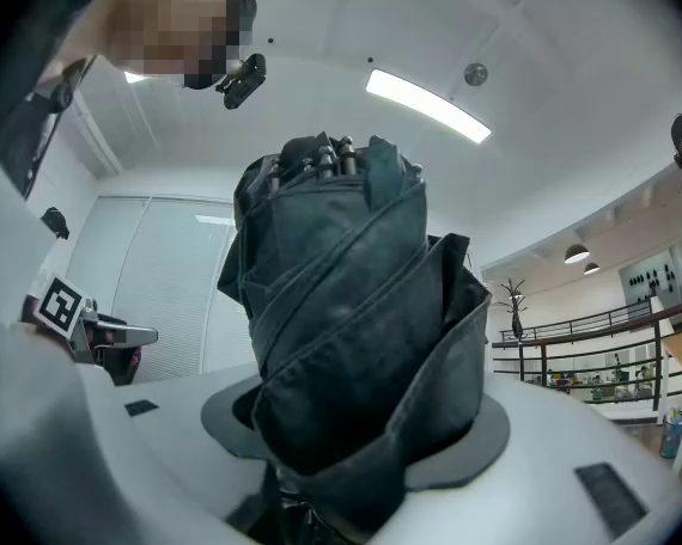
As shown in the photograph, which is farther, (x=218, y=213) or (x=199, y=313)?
(x=218, y=213)

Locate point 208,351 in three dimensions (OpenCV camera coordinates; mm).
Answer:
(-1032, 613, 1189)

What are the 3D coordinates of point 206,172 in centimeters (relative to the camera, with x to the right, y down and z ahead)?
(-146.2, -105.7, 157.3)

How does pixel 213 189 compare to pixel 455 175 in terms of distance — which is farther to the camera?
pixel 455 175

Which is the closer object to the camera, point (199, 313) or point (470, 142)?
point (199, 313)

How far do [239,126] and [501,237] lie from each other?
3.574 m

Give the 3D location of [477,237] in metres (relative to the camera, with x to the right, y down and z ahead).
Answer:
(2.055, -0.535, 2.270)

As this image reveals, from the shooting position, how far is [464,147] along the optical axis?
174.6 cm

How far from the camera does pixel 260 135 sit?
175.4 centimetres

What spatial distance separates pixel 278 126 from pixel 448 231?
2516mm

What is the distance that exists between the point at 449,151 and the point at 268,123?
7.367ft

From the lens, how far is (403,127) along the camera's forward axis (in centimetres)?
167.3

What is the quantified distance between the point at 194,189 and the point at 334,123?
165.7cm

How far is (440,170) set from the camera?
213.1 centimetres

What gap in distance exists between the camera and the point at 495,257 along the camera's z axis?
1.958m

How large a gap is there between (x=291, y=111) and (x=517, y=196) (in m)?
2.951

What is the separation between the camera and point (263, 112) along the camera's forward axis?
1562mm

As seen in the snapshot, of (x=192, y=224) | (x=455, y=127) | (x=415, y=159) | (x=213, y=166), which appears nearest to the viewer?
(x=455, y=127)

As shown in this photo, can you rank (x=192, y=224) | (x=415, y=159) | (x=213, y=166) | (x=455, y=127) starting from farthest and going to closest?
(x=415, y=159)
(x=213, y=166)
(x=192, y=224)
(x=455, y=127)

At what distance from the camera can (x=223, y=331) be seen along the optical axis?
1264 millimetres

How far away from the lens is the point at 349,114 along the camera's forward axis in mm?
1607

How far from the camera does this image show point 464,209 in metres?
2.453

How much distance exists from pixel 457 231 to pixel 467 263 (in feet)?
1.592
